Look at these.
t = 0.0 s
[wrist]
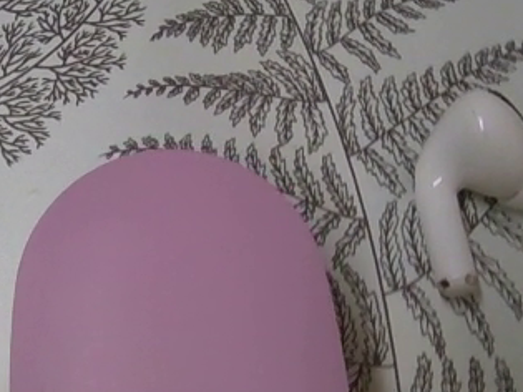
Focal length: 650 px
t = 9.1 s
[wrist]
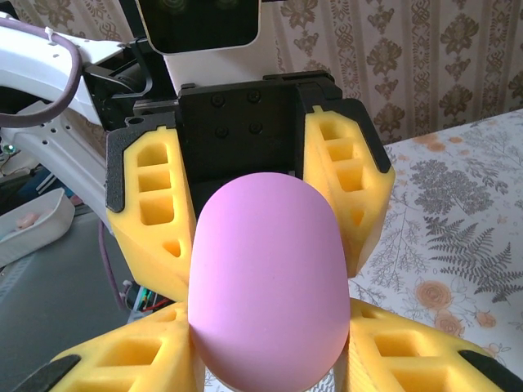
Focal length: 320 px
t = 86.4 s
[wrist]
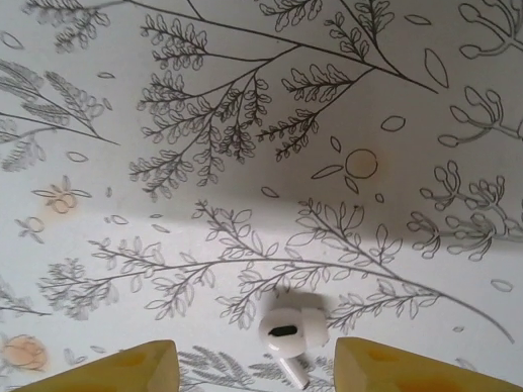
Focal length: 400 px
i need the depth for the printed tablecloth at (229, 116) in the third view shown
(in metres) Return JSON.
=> {"value_m": 0.114}
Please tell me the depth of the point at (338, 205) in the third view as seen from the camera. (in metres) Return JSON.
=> {"value_m": 0.119}
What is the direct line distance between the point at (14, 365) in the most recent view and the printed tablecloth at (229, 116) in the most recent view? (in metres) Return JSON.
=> {"value_m": 0.134}
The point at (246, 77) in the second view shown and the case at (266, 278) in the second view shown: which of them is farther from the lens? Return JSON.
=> {"value": "point at (246, 77) in the second view shown"}
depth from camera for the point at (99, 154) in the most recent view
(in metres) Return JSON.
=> {"value_m": 0.121}
